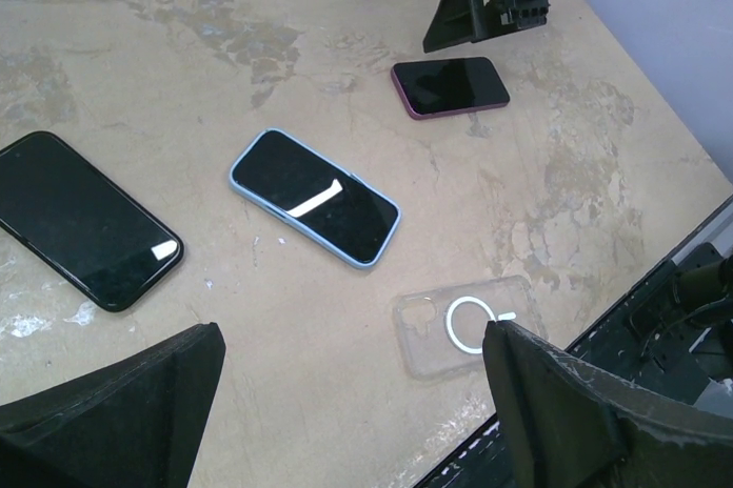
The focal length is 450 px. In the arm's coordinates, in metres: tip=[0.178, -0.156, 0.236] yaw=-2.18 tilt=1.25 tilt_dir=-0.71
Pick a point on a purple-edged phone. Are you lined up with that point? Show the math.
Purple-edged phone: at (444, 86)
Spot straight below the gripper: (274, 396)
Gap right in the picture: about 0.157 m
Gap up in the picture: about 0.345 m
Picture right, in the arm's axes = (cos(yaw), sin(yaw)) = (cos(-2.18), sin(-2.18)) = (-0.572, -0.820)
Picture up, in the arm's axes = (-sin(yaw), cos(yaw)) = (0.820, -0.572)
Move = gap right * picture right + gap up * picture up = 0.157 * (-0.572, -0.820) + 0.345 * (0.820, -0.572) = (0.193, -0.326) m
Goal = tip + move = (0.178, -0.156) + (0.193, -0.326) = (0.371, -0.482) m
Length of the move = sqrt(0.193^2 + (-0.326)^2) = 0.379 m
Lined up (within 0.02 m)? 0.379 >= 0.02, so no
